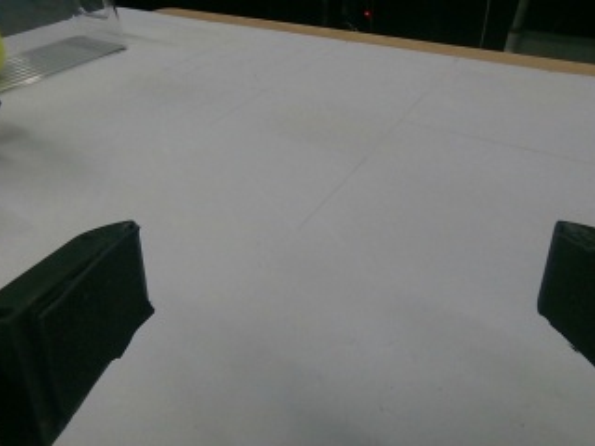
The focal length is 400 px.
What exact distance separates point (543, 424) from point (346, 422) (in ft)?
0.208

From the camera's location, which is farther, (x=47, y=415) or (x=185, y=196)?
(x=185, y=196)

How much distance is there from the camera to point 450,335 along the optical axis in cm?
15.4

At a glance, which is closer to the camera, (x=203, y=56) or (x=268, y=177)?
(x=268, y=177)

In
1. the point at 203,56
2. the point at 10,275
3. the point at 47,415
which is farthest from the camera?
the point at 203,56

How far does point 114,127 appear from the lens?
0.978 feet

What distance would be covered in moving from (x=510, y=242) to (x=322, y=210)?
0.306 ft

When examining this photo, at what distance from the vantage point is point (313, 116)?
298 mm

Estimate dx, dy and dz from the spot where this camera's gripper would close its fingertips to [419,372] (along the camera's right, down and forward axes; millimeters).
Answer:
(32, 45, 30)

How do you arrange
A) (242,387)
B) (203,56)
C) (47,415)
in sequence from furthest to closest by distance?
(203,56) > (242,387) > (47,415)

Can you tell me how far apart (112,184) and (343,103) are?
6.94 inches

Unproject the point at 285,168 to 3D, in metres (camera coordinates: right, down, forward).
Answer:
(-0.007, -0.033, 0.247)

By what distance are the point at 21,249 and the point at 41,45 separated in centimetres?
28.6

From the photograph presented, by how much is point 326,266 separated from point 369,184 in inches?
2.67

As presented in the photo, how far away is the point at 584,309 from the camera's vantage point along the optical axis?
77mm

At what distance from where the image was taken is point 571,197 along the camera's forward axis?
0.214 meters

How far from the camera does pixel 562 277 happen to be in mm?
82

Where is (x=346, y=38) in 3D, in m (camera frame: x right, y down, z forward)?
(0.056, -0.208, 0.451)

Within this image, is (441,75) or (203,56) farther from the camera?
(203,56)

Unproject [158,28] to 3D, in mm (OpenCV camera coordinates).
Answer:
(-169, -238, 496)

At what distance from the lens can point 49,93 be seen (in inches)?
13.85

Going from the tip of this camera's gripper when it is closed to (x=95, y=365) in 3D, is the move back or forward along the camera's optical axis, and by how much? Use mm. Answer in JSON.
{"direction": "back", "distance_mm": 40}

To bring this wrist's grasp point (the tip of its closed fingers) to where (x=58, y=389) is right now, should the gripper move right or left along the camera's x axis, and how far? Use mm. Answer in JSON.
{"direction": "left", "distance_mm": 48}

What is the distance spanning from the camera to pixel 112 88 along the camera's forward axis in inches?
14.04

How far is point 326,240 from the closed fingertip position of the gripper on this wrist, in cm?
8.5

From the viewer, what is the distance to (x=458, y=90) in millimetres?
321
